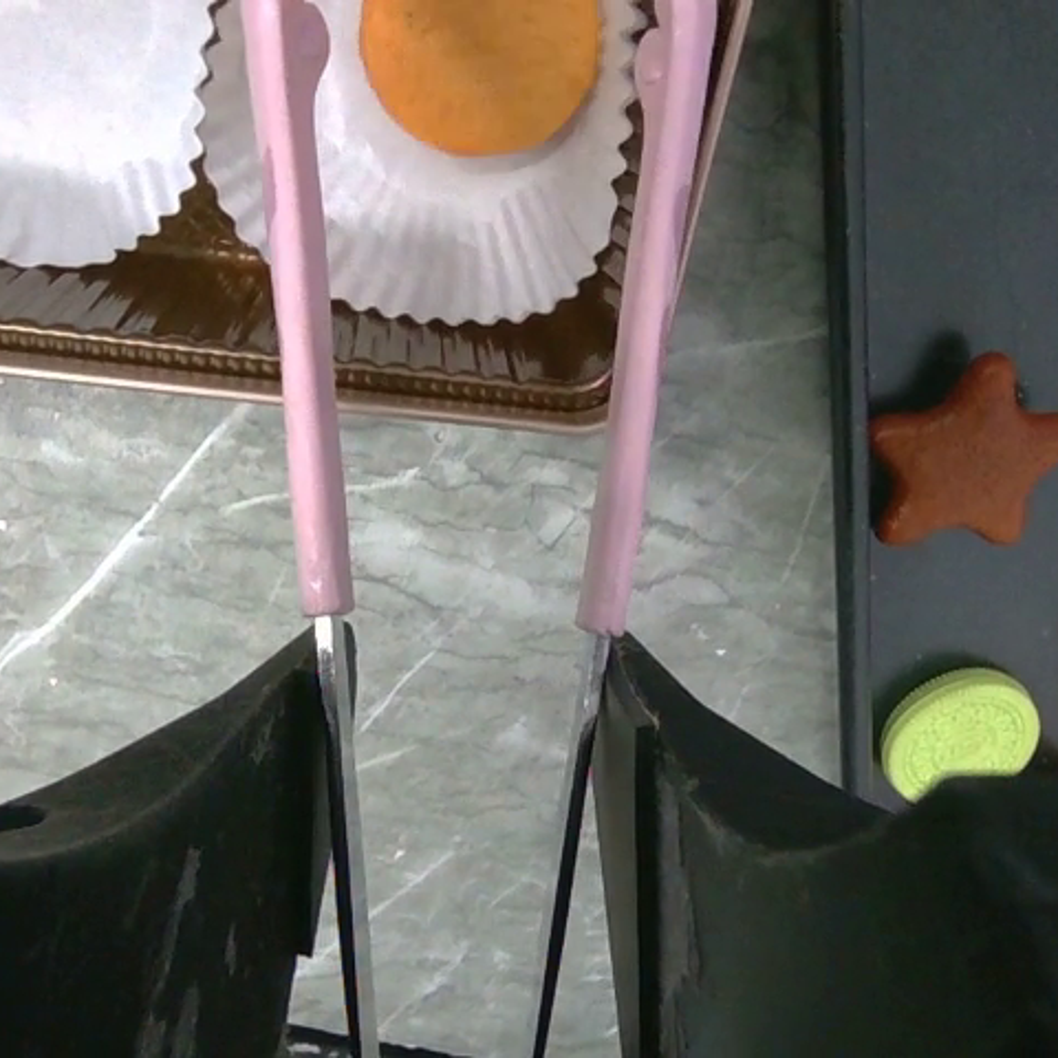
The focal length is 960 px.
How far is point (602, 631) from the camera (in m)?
0.13
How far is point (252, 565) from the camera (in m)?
0.23
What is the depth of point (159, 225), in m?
0.17
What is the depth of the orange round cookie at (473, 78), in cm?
17.5
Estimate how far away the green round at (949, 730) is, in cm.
26.6
